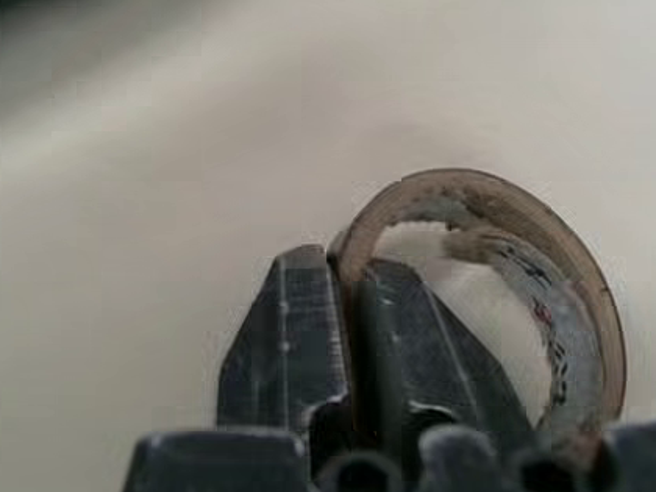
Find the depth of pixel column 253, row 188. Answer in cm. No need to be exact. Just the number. 12
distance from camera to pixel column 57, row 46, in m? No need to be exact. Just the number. 0.12
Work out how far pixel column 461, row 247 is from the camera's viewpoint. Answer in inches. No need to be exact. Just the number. 5
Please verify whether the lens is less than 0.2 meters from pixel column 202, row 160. Yes
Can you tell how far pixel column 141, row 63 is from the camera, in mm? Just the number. 123
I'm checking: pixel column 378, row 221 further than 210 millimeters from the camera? No
